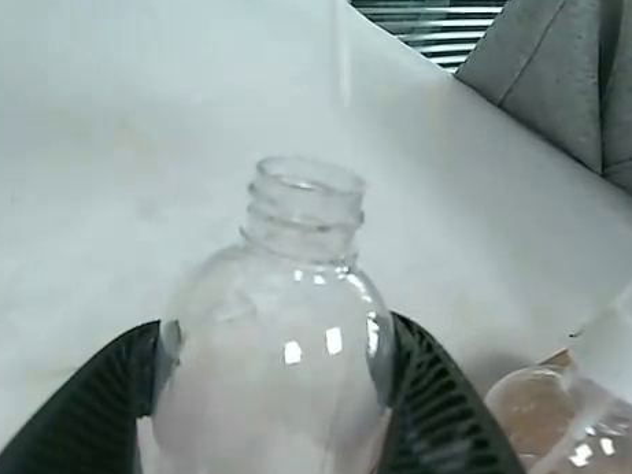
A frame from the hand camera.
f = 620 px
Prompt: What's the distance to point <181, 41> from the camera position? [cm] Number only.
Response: 48.2

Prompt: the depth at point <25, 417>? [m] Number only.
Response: 0.219

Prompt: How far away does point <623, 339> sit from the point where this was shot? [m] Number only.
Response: 0.141

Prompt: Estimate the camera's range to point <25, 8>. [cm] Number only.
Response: 45.8

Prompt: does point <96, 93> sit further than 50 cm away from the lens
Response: Nope

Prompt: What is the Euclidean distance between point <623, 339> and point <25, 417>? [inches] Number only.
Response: 7.7

